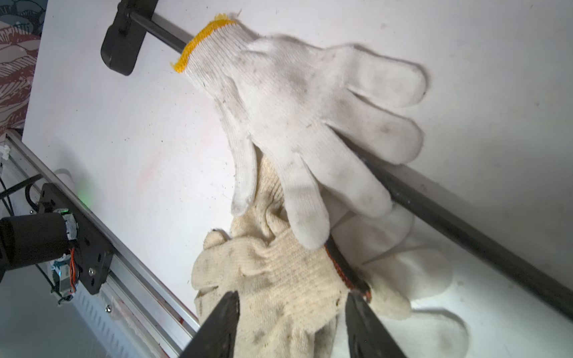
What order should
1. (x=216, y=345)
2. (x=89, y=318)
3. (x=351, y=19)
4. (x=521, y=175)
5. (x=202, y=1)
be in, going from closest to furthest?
1. (x=216, y=345)
2. (x=521, y=175)
3. (x=351, y=19)
4. (x=202, y=1)
5. (x=89, y=318)

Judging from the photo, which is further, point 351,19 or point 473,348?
point 351,19

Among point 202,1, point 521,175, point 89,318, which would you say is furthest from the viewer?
point 89,318

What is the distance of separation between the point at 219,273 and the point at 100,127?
0.280 metres

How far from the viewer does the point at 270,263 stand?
165mm

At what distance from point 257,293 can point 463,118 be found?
0.577ft

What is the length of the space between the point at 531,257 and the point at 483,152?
2.46 inches

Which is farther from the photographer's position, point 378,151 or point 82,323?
point 82,323

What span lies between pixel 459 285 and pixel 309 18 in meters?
0.215

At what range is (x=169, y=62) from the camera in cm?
26.0

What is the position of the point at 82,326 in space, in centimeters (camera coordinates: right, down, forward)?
(-29.7, 20.1, 33.7)

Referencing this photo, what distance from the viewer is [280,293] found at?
0.505ft

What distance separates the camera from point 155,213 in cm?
27.1

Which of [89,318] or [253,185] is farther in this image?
[89,318]

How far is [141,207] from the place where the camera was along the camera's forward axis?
282 millimetres

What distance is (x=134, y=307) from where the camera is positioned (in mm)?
286

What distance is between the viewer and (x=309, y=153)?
0.165 m

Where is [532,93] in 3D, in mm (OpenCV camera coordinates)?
(144, -47, 128)

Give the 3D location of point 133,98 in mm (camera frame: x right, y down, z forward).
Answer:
(-197, -96, 289)

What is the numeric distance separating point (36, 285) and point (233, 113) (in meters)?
0.488

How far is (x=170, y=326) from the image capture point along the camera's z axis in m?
0.260

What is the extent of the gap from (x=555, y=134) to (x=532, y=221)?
0.048 metres

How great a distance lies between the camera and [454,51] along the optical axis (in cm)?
14.4
